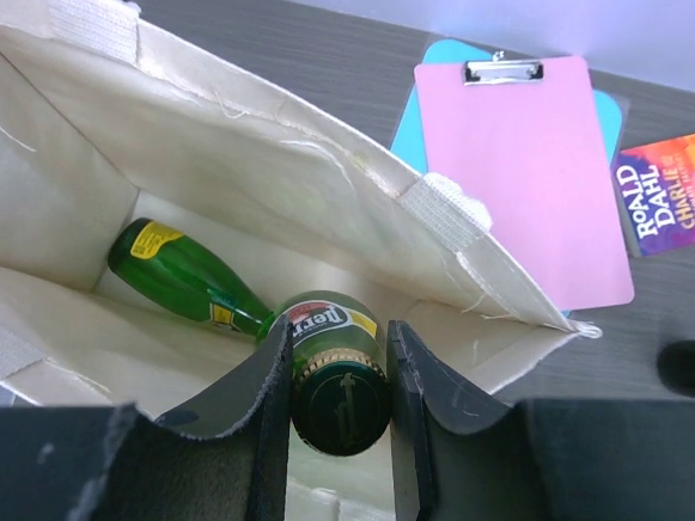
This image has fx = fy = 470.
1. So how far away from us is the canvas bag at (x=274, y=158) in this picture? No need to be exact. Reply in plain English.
Roughly 28 centimeters from the viewpoint.
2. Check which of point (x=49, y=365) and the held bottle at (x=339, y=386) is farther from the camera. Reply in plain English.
Probably point (x=49, y=365).
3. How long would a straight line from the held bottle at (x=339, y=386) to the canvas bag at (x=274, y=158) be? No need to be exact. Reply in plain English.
About 20 centimeters, straight-line.
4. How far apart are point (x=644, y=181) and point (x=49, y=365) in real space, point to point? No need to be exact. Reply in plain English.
roughly 61 centimeters
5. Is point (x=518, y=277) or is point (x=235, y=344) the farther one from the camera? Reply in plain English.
Point (x=235, y=344) is the more distant one.
